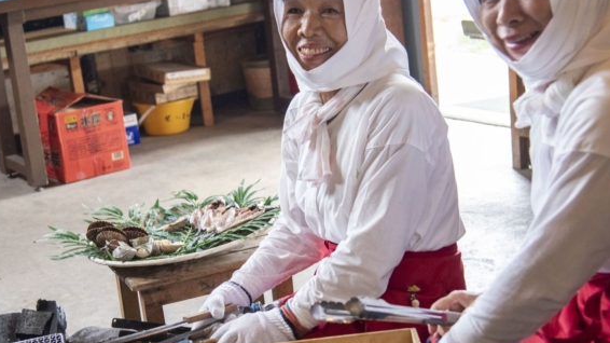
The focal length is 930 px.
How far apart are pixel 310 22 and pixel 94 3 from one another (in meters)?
3.35

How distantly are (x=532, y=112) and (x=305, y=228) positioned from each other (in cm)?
81

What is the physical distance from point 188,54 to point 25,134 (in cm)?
202

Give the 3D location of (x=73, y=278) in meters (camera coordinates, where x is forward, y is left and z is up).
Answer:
(3.93, 0.98, -0.45)

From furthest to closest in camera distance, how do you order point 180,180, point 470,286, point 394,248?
point 180,180, point 470,286, point 394,248

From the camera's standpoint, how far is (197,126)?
6542 millimetres

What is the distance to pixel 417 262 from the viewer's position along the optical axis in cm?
204

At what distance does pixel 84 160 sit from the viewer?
214 inches

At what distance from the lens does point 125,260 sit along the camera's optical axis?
2.52 m

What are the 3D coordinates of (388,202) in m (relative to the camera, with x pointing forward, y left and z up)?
(1.93, -0.17, -0.06)

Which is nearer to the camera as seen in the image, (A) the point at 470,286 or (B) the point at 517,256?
(B) the point at 517,256

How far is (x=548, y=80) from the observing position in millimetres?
1647

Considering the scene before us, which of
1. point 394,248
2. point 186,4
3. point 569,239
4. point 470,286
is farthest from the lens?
point 186,4

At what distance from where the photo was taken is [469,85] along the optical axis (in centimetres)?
676

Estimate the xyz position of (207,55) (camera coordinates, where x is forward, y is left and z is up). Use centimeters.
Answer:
(713, 75, 89)

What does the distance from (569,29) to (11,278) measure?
307cm

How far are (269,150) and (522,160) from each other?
1.61 meters

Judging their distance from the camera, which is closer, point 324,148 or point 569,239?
point 569,239

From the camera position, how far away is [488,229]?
3.95 m

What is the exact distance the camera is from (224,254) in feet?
8.58

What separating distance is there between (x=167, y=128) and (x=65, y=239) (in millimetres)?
3661

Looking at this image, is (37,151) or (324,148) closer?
(324,148)

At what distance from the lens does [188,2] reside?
6.22 m
